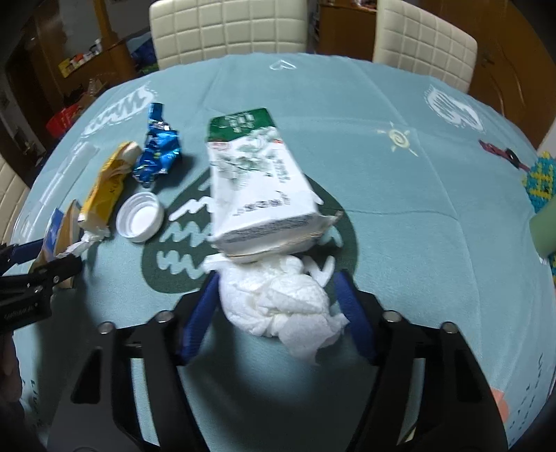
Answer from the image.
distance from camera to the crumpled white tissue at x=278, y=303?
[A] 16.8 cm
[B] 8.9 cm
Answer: B
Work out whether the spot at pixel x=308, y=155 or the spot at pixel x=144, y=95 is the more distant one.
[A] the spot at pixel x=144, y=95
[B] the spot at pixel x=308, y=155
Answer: A
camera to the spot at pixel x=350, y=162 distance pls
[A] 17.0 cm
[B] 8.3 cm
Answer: A
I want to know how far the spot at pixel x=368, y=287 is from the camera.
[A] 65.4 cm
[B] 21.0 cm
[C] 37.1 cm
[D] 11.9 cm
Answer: D
